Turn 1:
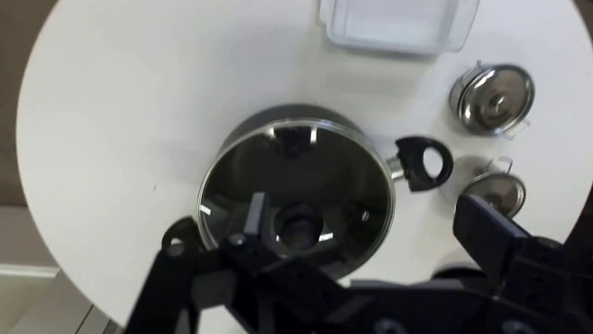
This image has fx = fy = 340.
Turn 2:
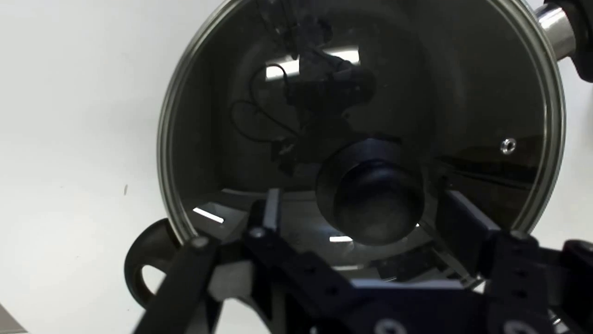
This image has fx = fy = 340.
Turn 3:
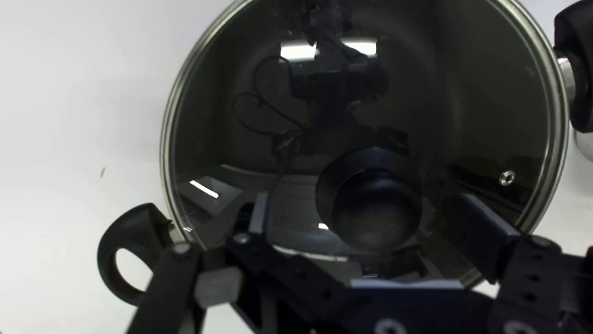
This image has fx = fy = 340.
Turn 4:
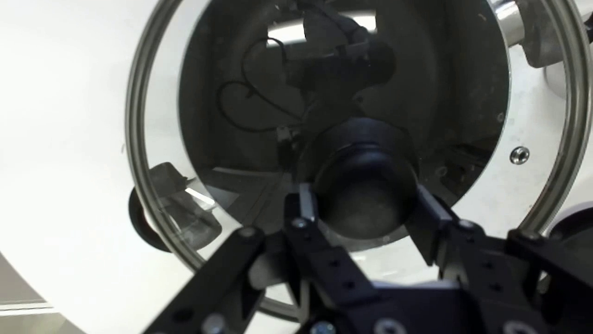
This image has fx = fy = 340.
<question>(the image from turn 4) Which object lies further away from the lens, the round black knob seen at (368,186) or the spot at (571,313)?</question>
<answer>the round black knob seen at (368,186)</answer>
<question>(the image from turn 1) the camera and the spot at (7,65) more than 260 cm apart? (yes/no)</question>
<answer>no</answer>
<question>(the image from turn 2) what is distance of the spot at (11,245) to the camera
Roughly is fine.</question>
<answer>37 cm</answer>
